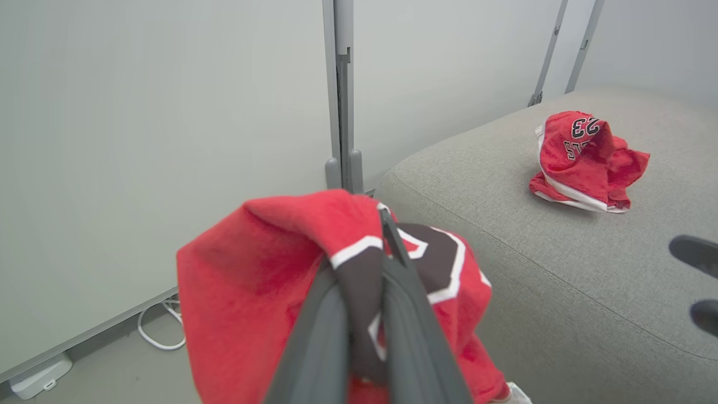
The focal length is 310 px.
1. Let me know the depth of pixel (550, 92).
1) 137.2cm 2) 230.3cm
1
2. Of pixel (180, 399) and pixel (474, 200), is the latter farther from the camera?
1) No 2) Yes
1
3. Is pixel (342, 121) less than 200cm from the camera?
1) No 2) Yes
2
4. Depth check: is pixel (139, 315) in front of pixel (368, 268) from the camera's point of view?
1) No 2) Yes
1
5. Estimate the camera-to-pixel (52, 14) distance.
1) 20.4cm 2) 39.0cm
2
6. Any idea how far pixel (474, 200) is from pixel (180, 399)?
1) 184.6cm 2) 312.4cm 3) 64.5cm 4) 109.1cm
3
